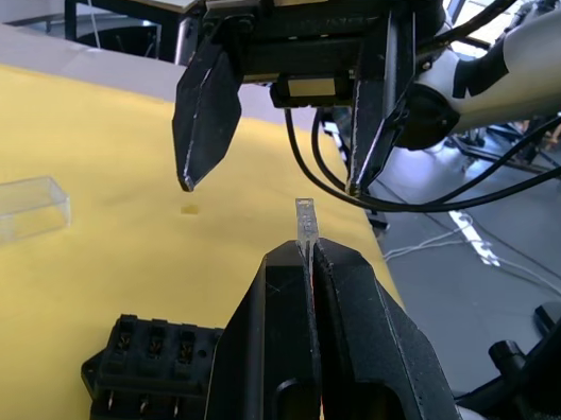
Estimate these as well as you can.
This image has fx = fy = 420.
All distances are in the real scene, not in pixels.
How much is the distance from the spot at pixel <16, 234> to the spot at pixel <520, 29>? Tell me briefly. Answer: Just about 35.9 centimeters.
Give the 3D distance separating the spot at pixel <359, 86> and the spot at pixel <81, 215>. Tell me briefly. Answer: Close to 24.2 centimeters.
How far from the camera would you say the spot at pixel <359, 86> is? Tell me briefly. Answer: It's roughly 13.1 centimeters from the lens.
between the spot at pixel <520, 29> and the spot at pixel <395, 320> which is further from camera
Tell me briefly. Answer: The spot at pixel <520, 29> is the farther one.
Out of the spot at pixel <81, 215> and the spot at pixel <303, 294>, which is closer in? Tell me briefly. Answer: The spot at pixel <303, 294>, by the look of it.
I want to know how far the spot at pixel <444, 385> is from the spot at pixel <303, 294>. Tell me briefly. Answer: Around 2.5 centimeters, point to point.
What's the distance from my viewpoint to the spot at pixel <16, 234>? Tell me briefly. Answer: It's about 26.9 centimeters away.
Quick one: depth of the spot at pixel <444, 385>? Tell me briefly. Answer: Maybe 6.0 centimeters.
